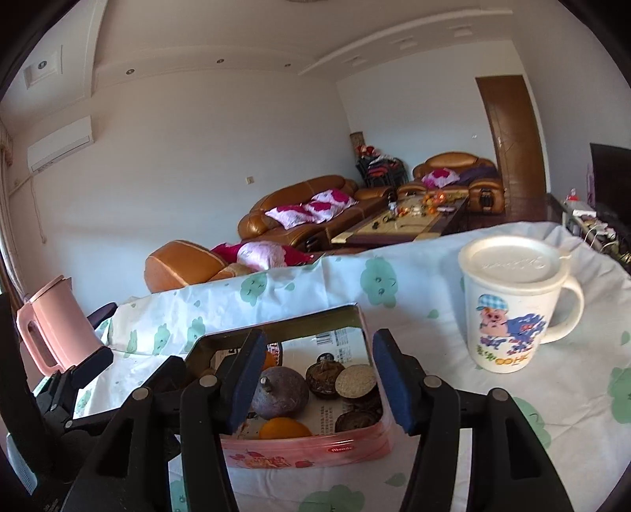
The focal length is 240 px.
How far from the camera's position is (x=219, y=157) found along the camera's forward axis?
8.004ft

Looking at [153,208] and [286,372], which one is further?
[153,208]

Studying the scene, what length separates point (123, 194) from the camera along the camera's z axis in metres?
1.699

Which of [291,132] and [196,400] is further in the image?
[291,132]

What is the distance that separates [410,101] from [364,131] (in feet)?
3.625

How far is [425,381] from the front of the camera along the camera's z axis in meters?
0.067

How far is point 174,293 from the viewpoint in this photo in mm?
400

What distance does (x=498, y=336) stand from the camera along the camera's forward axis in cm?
13.9

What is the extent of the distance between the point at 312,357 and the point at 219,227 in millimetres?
2610

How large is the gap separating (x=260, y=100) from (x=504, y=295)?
12.093ft

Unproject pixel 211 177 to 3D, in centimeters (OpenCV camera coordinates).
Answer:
(-120.8, -107.0, 240.7)

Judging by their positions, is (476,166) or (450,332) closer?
(450,332)

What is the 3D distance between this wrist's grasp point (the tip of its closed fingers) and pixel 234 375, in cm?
6.1

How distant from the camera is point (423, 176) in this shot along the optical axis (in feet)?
11.024

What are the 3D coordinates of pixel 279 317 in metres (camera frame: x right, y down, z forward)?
(-0.050, 0.060, 0.306)

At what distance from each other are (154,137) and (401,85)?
3897 millimetres

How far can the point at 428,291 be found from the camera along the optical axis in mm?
259

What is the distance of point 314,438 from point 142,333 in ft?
1.387

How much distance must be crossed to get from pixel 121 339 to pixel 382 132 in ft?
15.226

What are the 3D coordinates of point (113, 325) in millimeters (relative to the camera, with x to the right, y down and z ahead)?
(-468, 124, 395)

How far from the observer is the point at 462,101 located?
8.799 feet

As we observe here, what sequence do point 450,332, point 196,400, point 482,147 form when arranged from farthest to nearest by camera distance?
point 482,147 > point 450,332 > point 196,400

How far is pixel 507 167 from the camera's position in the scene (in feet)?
9.087

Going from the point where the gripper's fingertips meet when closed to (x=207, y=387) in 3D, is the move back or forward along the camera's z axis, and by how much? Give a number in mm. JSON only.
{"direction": "back", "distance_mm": 61}

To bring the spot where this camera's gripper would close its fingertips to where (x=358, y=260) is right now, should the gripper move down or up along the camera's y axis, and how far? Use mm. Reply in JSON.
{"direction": "up", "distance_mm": 51}

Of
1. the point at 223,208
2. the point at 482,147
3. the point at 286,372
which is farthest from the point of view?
the point at 482,147

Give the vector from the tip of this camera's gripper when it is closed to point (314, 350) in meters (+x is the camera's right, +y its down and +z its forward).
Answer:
(-0.005, 0.052, 0.132)
